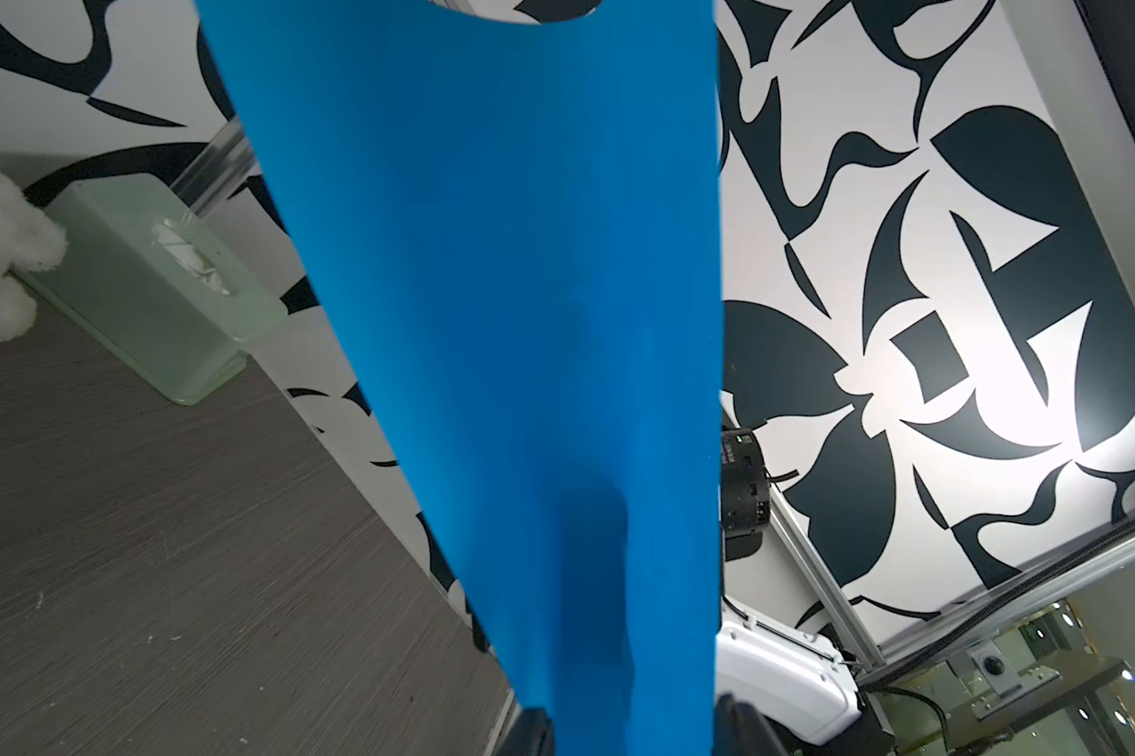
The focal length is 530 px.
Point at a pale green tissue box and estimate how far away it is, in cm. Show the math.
Position in the image: (156, 288)
Opposite edges: (100, 341), (200, 220)
Span in pixels = √((200 - 100)² + (341 - 220)²) = 157 px
True span ≈ 15.5 cm
Distance = focal length × true span / span in pixels = 530 × 15.5 / 157 = 52.3 cm
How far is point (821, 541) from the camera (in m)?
0.75
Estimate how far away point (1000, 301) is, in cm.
65.4
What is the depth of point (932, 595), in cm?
75.4
